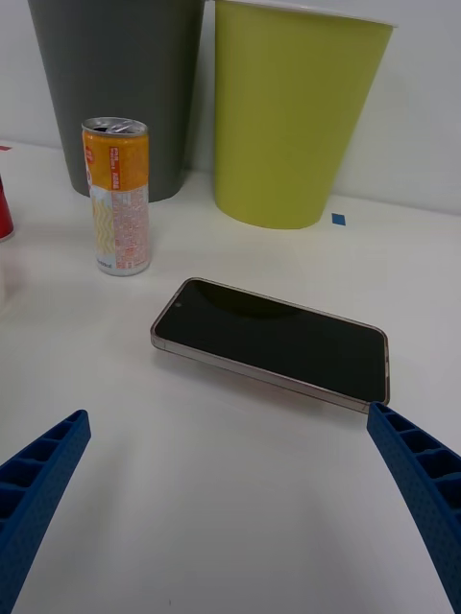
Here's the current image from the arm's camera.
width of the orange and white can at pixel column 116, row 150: 0.048 m
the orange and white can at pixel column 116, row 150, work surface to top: 0.132 m
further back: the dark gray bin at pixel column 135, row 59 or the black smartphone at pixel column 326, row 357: the dark gray bin
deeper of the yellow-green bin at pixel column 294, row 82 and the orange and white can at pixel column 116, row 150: the yellow-green bin
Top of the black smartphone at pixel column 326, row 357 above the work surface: 0.040 m
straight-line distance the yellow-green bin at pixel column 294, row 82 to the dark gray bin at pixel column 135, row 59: 0.167 m
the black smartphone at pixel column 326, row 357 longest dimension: 0.161 m
